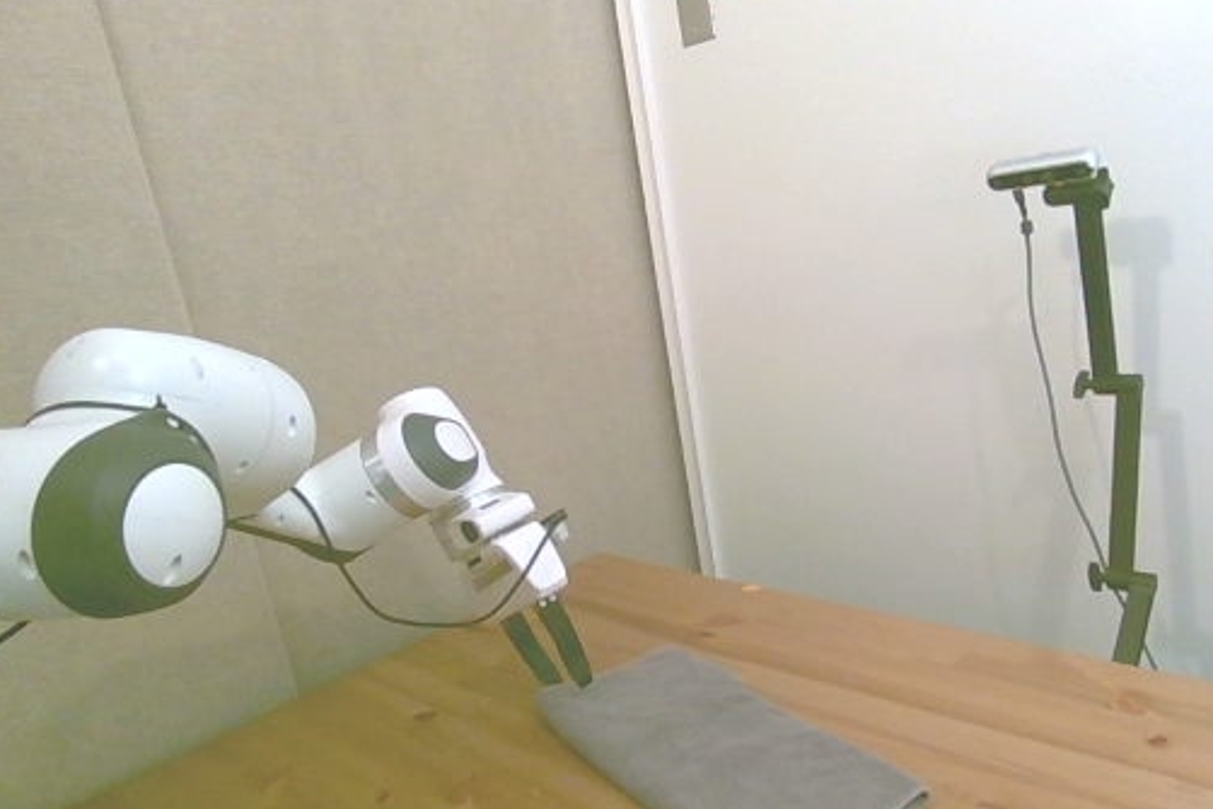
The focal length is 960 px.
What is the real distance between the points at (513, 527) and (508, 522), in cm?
0.9
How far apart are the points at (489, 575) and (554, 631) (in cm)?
10.8
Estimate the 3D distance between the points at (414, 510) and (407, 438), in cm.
7.2
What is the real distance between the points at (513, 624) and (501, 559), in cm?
10.6
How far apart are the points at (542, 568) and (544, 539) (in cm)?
3.0
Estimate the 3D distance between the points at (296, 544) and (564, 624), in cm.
26.2
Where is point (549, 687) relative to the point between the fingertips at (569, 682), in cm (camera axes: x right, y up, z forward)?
-2.6, -1.2, 2.8
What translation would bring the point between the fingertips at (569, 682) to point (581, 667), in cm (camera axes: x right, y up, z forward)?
1.9, 2.4, -4.0
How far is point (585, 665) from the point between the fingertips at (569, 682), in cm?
5.1
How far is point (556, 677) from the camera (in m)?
1.049
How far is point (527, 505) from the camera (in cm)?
95.9
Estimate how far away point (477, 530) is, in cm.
94.1
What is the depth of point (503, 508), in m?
0.948
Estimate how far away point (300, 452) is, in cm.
71.0
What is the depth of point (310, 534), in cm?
88.3
